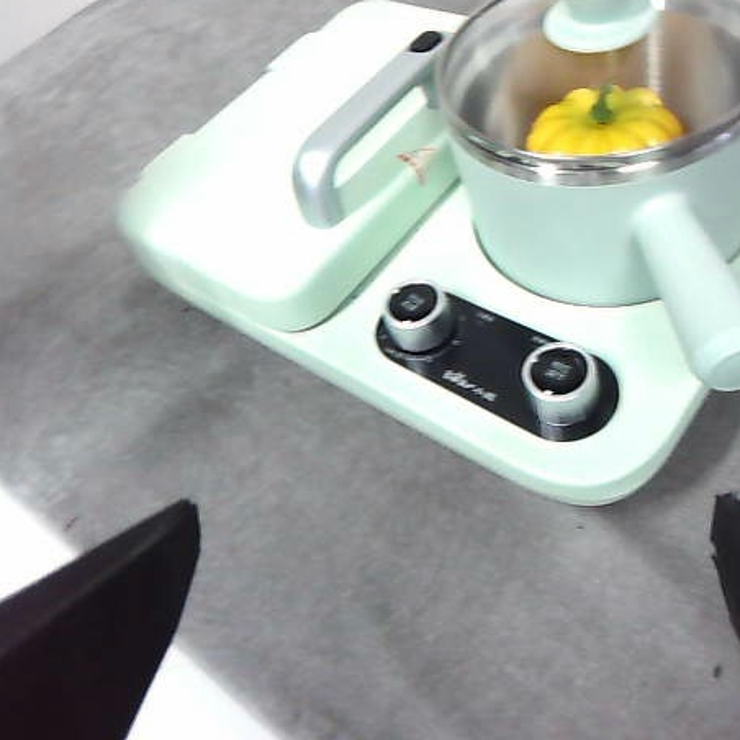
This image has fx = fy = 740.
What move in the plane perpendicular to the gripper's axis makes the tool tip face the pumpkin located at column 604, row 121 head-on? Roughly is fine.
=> Right by 76 mm / up by 42 mm
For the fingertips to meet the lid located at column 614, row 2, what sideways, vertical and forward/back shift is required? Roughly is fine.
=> Right by 67 mm / up by 94 mm / forward by 241 mm
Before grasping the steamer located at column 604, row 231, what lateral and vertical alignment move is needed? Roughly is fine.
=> Right by 65 mm / up by 1 mm
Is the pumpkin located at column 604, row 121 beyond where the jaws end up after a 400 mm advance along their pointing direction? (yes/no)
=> No
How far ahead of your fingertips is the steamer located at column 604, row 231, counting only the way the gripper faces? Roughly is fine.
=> 216 mm
